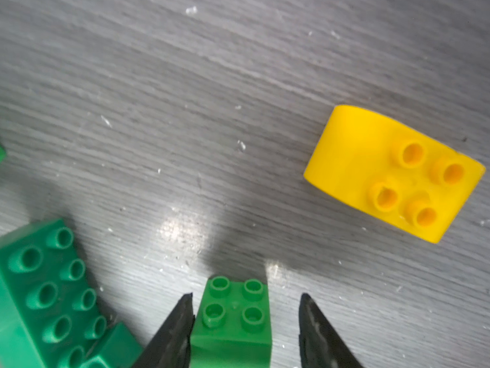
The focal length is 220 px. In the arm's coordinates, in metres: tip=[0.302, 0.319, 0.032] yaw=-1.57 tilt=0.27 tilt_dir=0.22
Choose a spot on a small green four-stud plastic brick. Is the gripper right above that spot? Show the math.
Small green four-stud plastic brick: pixel (233, 320)
Going straight down, the gripper lands at: (251, 304)
Offset right in the image: about -0.007 m
Offset up in the image: about 0.000 m
Image right, in the arm's axes = (cos(yaw), sin(yaw)) = (cos(-1.57), sin(-1.57)) = (0.001, -1.000)
Image up, in the arm's axes = (-sin(yaw), cos(yaw)) = (1.000, 0.001)
Move = offset right * image right + offset up * image up = -0.007 * (0.001, -1.000) + 0.000 * (1.000, 0.001) = (0.000, 0.007) m
Target = tip + move = (0.302, 0.319) + (0.000, 0.007) = (0.302, 0.326) m
Length of the move = sqrt(0.000^2 + 0.007^2) = 0.007 m
Lined up (within 0.02 m)? 0.007 < 0.02, so yes
